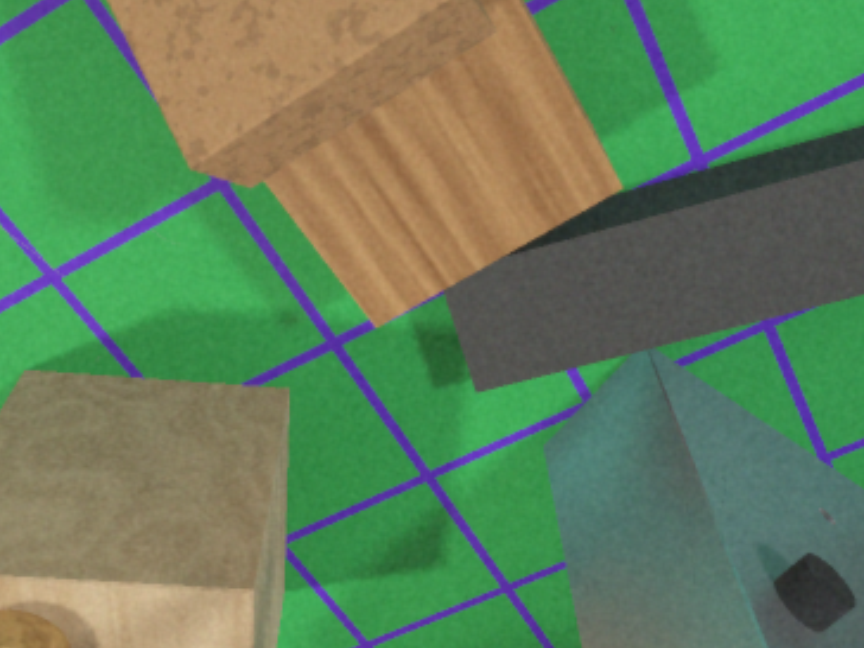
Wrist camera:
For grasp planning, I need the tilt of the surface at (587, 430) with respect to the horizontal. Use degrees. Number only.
90
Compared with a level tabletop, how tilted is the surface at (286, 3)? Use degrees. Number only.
35
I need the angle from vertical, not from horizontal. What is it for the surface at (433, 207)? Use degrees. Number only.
90
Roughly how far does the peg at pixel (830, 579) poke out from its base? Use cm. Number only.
0.8
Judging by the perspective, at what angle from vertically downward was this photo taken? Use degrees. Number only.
29
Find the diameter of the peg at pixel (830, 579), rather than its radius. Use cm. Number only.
1.2
